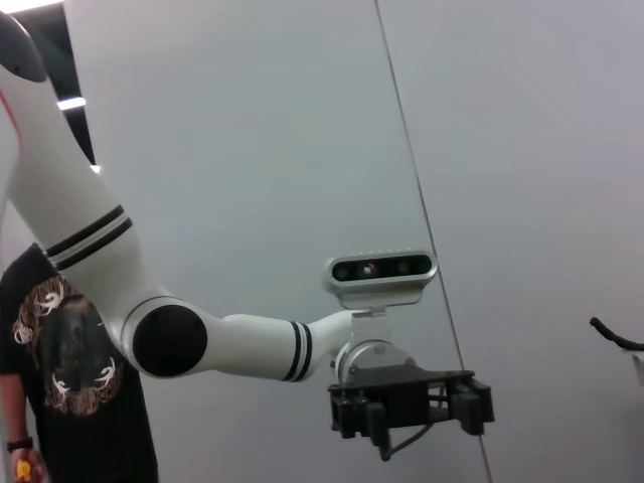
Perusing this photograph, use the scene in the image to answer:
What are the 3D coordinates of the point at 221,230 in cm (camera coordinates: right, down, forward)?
(-13.7, -1.6, 77.9)

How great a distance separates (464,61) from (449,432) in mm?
482

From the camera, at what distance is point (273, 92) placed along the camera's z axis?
0.797m

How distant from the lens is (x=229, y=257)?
777 mm

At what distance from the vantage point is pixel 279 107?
0.796 meters

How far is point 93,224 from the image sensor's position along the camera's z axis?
47.1 centimetres

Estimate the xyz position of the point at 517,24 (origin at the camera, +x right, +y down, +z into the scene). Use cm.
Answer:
(25.3, -29.3, 82.5)

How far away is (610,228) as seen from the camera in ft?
2.663

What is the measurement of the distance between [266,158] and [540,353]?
0.434 metres

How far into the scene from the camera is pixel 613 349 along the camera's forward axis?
0.794 meters

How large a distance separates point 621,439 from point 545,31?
0.542 m

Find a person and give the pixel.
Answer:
[60,352]

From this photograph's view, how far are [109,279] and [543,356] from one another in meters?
0.556

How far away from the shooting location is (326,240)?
0.785m

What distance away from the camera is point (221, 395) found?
76.4 centimetres
